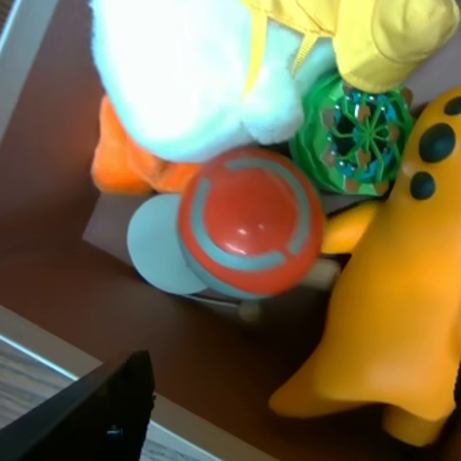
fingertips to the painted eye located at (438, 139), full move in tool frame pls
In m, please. In gripper coordinates, the offset from the fingertips to the painted eye located at (438, 139) is 0.047 metres right, 0.033 metres up and 0.073 metres forward.
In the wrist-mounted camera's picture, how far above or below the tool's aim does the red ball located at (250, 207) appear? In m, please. Viewed through the wrist-mounted camera, the red ball located at (250, 207) is displaced vertically from the gripper's boresight by 0.010 metres up.
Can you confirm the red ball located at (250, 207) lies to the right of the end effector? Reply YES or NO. NO
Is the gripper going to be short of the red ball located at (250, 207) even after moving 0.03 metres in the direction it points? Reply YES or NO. YES
